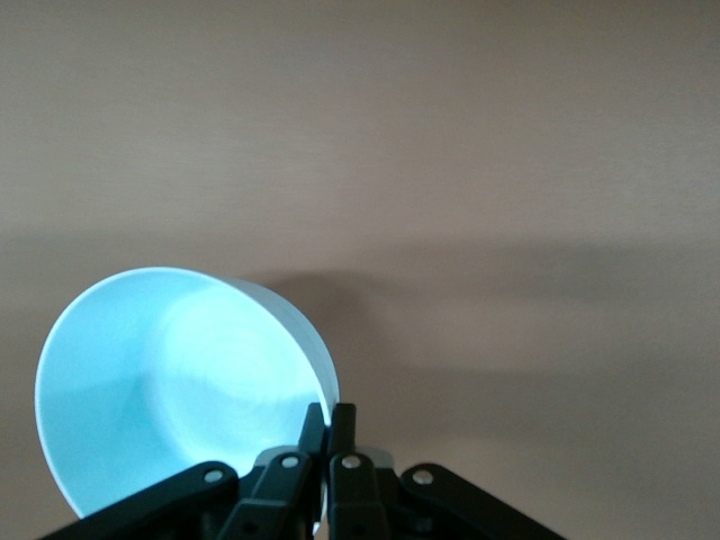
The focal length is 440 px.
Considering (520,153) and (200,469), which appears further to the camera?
(520,153)

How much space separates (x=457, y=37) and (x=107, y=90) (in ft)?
0.582

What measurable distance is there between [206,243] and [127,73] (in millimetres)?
94

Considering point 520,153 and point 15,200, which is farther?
point 15,200

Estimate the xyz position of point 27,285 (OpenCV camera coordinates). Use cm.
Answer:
(-18.4, 0.7, 23.6)

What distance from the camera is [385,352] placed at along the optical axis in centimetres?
22.6

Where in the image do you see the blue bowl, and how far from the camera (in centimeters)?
(170, 383), 18.9 centimeters

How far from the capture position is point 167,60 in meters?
0.217

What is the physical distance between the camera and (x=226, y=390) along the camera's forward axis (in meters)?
0.190

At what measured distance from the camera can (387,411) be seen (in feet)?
0.753

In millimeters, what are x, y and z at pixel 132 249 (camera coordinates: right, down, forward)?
(-123, -12, 230)

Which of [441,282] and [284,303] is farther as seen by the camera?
[441,282]

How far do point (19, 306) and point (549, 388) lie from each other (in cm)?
28.9

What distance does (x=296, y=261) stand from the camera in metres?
0.224

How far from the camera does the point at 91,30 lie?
217 millimetres

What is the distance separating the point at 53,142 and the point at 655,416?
0.343m

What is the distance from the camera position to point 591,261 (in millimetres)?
214

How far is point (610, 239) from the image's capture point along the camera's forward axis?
8.36 inches
